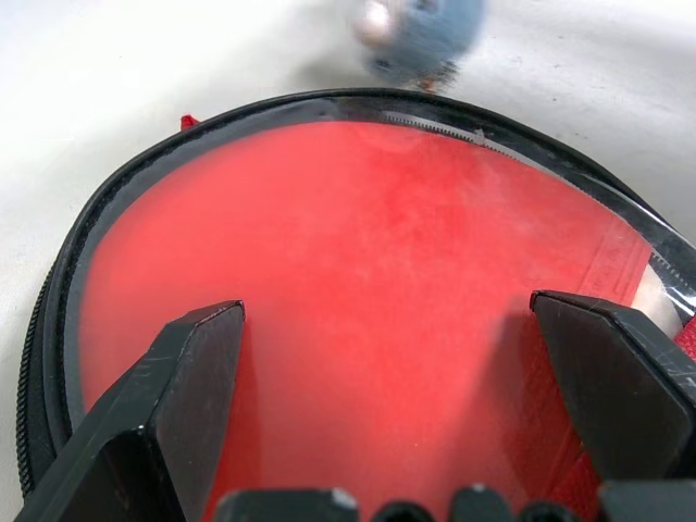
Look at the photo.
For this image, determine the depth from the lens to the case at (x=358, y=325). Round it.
Roughly 0.11 meters from the viewpoint.
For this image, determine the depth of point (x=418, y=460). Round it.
Roughly 0.09 meters from the viewpoint.
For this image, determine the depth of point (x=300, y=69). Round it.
Roughly 0.21 meters from the viewpoint.
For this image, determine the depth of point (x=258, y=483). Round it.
Roughly 0.09 meters from the viewpoint.
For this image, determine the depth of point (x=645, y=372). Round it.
Roughly 0.07 meters from the viewpoint.
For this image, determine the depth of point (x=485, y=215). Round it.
Roughly 0.13 meters from the viewpoint.
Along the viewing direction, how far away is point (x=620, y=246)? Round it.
About 0.13 meters from the camera.
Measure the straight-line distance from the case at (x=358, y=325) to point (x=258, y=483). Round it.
My estimate is 0.04 meters.
